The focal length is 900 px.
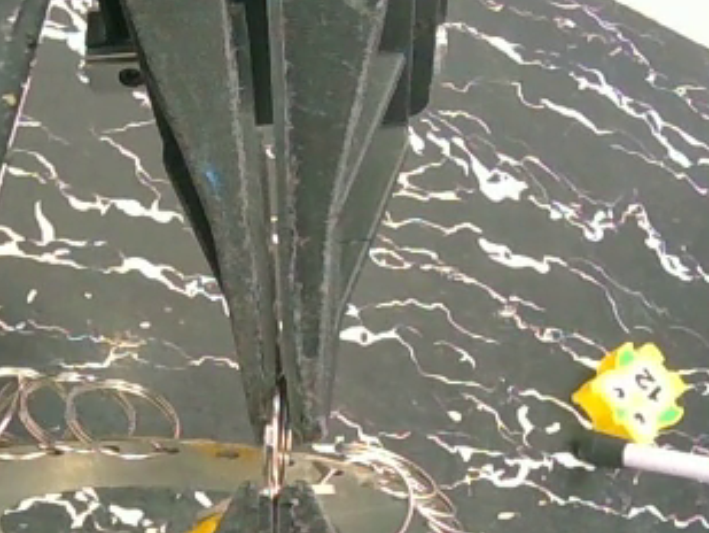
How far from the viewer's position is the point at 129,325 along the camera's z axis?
0.42 meters

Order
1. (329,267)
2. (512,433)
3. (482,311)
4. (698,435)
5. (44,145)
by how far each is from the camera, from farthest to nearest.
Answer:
(698,435) → (482,311) → (512,433) → (44,145) → (329,267)

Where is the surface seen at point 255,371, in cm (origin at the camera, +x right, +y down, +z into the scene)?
(-1.8, 1.9, 15.9)

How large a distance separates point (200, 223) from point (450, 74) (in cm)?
48.9

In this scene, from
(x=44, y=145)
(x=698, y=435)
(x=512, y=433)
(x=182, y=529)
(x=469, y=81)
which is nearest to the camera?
(x=182, y=529)

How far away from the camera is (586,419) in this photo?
0.54 meters

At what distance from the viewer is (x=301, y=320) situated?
155 millimetres

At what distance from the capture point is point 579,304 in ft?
1.91

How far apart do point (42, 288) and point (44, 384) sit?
51 millimetres

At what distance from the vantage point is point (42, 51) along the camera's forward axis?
0.47 metres

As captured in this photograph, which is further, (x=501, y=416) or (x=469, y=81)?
(x=469, y=81)

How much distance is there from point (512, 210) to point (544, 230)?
0.03m

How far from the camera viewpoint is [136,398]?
0.40 m

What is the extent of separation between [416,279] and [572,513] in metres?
0.16

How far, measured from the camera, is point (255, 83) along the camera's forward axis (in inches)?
6.18

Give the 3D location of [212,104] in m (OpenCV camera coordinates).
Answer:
(-0.023, -0.026, 0.149)

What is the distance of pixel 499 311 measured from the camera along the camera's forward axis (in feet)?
1.79

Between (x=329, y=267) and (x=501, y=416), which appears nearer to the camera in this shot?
(x=329, y=267)

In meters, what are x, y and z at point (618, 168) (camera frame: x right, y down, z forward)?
(0.186, -0.067, 0.669)

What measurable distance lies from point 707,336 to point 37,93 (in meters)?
0.46

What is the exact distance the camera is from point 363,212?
0.614ft

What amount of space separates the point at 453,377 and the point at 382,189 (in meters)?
0.32
